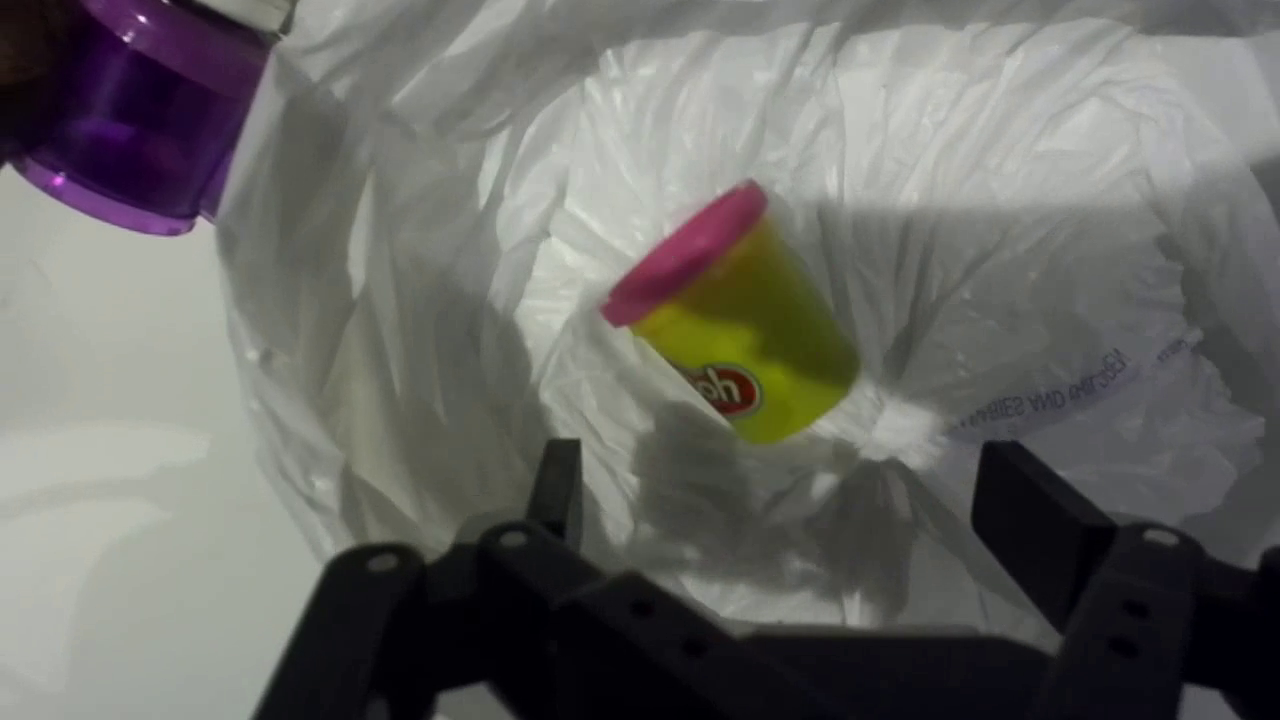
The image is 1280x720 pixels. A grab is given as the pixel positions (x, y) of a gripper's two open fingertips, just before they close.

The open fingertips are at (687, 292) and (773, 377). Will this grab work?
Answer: No

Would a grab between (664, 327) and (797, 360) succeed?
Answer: No

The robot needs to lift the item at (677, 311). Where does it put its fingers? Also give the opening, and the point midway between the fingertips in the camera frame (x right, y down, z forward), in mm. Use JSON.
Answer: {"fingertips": [[575, 295], [901, 360]], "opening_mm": 88, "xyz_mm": [24, -10, 195]}

